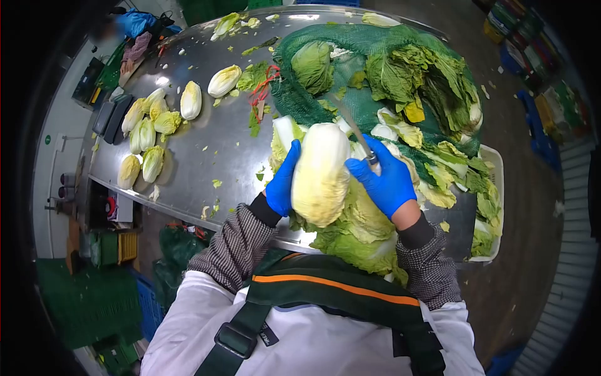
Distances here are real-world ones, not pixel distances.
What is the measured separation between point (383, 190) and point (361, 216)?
130mm

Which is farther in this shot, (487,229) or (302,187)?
(487,229)

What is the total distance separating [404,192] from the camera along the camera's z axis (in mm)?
265

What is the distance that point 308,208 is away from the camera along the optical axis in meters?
0.291

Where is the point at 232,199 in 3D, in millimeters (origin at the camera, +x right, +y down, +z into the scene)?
(-243, 12, 548)

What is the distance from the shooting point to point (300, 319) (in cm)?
16.8

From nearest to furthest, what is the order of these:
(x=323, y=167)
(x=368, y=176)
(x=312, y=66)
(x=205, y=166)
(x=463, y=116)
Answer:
(x=368, y=176), (x=323, y=167), (x=463, y=116), (x=312, y=66), (x=205, y=166)

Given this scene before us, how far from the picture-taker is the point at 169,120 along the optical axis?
0.545 metres

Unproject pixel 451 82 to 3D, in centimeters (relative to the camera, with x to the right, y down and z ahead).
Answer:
(37.7, -30.6, 35.0)

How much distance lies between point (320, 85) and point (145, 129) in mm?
741

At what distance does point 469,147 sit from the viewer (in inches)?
16.92

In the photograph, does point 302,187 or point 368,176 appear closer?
point 368,176

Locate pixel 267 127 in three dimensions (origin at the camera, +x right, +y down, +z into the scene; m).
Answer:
(-0.138, -0.211, 0.556)

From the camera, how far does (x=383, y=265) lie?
40.4 centimetres

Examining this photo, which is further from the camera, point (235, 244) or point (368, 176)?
point (235, 244)

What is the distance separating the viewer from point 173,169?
578 millimetres

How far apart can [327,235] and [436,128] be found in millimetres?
501

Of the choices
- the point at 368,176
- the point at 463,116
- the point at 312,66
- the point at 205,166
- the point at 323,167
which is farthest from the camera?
the point at 205,166

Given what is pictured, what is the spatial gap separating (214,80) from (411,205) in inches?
27.99

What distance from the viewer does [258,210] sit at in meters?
0.339

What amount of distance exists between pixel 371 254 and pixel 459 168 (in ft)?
1.260

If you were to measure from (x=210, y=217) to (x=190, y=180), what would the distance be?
0.152 metres

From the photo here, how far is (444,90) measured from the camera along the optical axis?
16.31 inches
